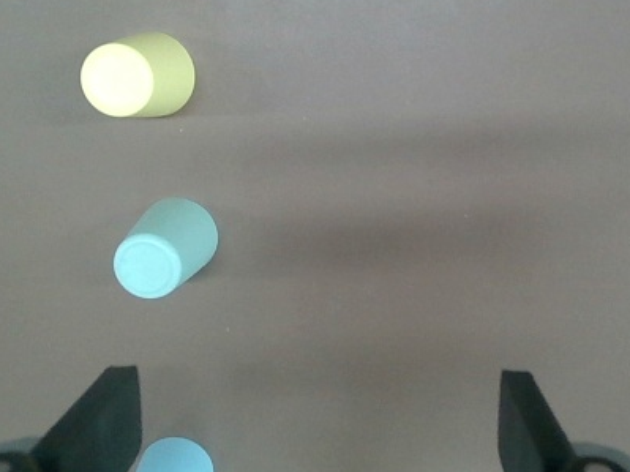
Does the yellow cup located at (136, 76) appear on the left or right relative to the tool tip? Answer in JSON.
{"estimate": "left"}
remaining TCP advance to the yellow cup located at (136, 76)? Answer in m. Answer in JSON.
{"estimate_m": 0.317}
